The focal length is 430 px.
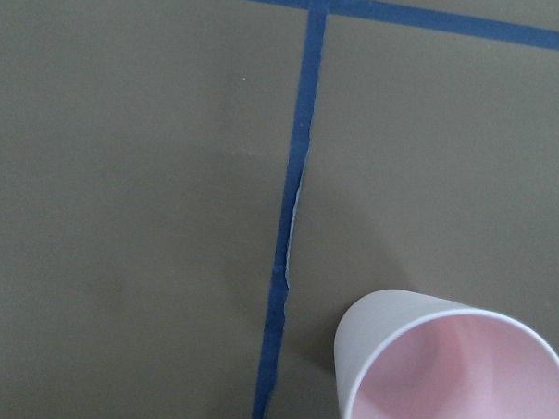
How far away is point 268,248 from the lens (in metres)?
0.219

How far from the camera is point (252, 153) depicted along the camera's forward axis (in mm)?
218

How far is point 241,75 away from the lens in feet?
0.715

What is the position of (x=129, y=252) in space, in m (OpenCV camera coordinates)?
(-0.075, 0.021, 0.216)

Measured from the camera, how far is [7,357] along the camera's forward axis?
0.704 feet

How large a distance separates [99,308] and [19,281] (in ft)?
0.135

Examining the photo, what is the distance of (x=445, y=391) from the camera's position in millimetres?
208

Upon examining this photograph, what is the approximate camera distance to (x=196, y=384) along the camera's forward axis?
218 mm

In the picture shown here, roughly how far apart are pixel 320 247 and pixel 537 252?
11.4cm

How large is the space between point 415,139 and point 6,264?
215 mm

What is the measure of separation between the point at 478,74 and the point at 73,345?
9.76 inches

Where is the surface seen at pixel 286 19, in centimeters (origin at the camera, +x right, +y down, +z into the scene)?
(0.4, -9.6, 21.8)

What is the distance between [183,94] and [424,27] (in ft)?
0.421

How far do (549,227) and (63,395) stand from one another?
0.864 feet

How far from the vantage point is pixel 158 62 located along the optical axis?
0.710ft

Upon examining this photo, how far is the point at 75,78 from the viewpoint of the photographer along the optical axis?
0.215 meters

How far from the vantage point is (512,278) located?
0.223m

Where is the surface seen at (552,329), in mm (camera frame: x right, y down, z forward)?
(144, 63, 224)
